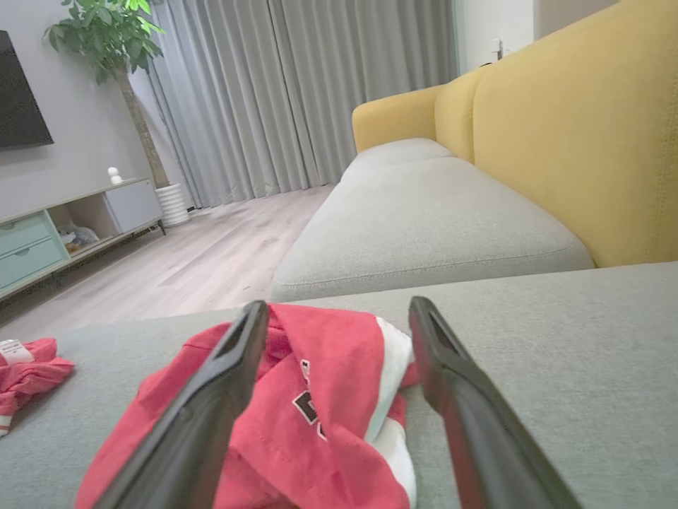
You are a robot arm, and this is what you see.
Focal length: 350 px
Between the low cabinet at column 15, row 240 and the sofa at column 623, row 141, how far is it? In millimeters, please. 2525
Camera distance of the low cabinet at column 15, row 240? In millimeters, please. 1827
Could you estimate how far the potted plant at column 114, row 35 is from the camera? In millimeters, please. 2798
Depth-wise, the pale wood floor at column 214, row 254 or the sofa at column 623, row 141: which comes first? sofa
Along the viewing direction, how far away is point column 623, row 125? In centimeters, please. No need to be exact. 49
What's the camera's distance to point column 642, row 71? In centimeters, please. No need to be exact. 45
